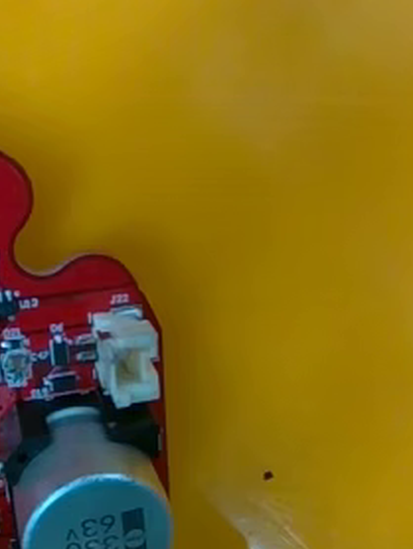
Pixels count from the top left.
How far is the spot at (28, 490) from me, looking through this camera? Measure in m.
The distance between the lens and the spot at (28, 490) is 0.078 m.
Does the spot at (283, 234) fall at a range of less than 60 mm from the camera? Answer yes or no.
No.
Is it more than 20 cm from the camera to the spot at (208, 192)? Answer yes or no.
No.
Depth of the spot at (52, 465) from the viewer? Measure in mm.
The z-distance from the camera to the spot at (52, 465) is 78 mm.
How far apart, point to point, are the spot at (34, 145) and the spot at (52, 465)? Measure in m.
Between the spot at (34, 145) and the spot at (52, 465), the distance is 0.038 m.
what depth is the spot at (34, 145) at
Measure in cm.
The range from the camera to the spot at (34, 145) is 9.2 cm.
